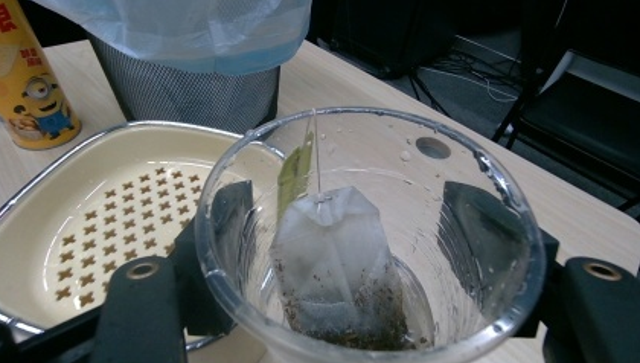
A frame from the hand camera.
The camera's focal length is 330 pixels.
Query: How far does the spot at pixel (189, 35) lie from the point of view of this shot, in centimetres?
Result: 26 cm or so.
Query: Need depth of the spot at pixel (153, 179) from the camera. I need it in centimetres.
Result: Depth: 22 cm.
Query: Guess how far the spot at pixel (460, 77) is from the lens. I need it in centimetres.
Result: Maybe 206 cm.
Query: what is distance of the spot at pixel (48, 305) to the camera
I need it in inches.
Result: Estimated at 6 in.
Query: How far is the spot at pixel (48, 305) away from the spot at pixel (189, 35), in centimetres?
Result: Looks like 20 cm.
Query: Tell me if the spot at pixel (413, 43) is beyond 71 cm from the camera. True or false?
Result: True.
